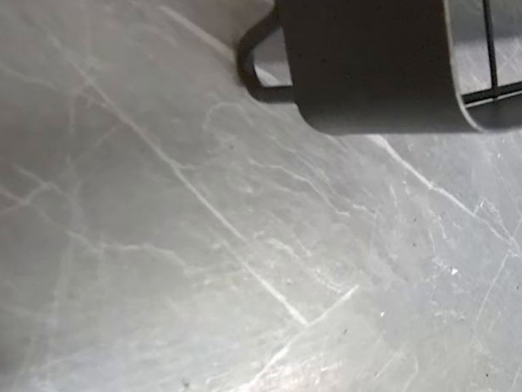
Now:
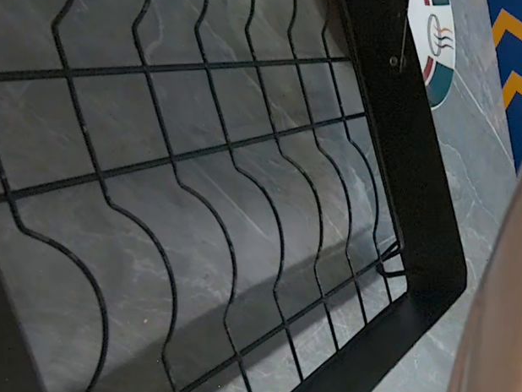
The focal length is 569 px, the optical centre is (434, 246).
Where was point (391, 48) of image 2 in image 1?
out of view
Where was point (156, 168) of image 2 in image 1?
out of view
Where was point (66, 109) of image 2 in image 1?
out of view
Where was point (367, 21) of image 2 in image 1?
out of view
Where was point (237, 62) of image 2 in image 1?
out of view
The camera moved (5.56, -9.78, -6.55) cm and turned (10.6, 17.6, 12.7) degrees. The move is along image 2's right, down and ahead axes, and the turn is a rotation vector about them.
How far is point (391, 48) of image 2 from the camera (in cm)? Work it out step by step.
Match in image 1: out of view, so can't triangulate
Estimated depth ≈ 37.6 cm
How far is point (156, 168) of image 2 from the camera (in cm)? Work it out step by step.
Match in image 1: out of view, so can't triangulate
Estimated depth ≈ 26.2 cm
